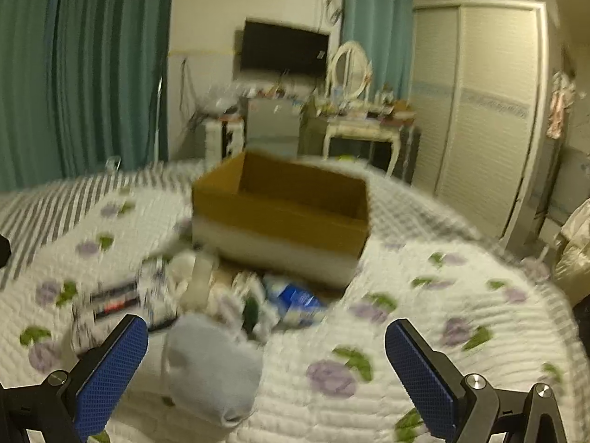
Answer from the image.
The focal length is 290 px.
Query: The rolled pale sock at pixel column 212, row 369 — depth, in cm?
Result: 18.9 cm
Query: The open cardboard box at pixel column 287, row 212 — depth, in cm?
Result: 31.4 cm
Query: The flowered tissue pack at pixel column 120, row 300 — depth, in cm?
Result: 23.6 cm
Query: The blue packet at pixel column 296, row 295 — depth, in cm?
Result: 30.7 cm
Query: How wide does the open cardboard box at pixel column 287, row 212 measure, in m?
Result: 0.212 m
